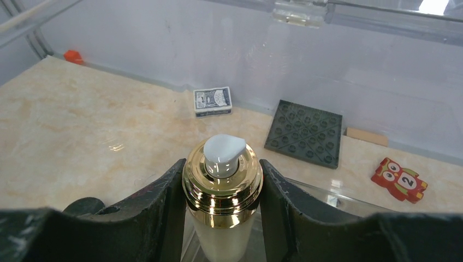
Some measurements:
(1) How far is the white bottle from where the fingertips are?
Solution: About 3.8 cm from the white bottle.
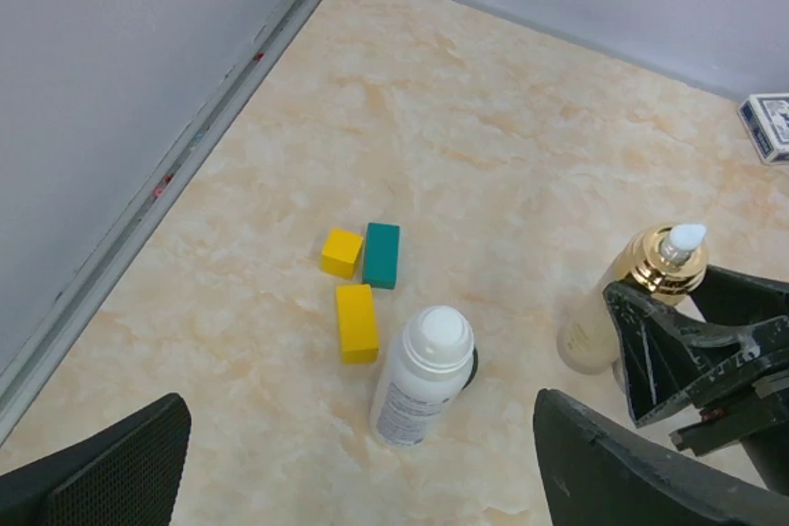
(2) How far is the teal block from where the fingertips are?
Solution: About 30.9 cm from the teal block.
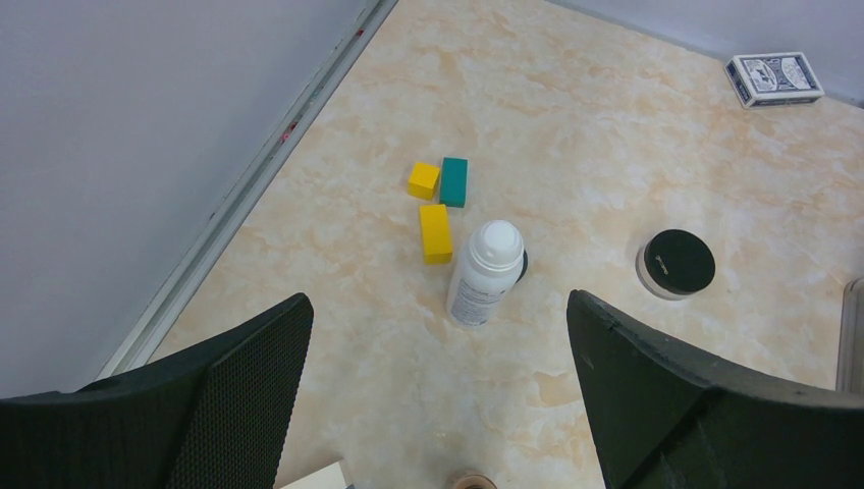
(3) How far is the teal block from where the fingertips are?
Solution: About 31.0 cm from the teal block.
